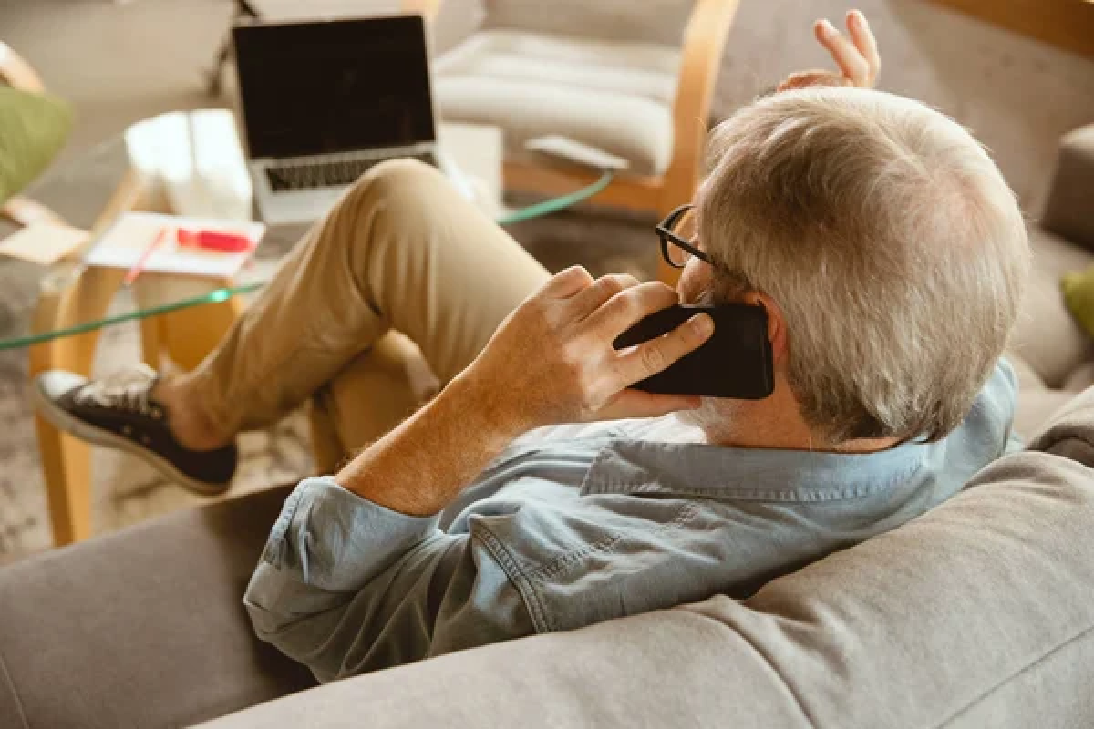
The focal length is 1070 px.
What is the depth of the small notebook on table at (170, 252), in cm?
173.7
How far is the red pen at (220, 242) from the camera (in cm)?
175.6
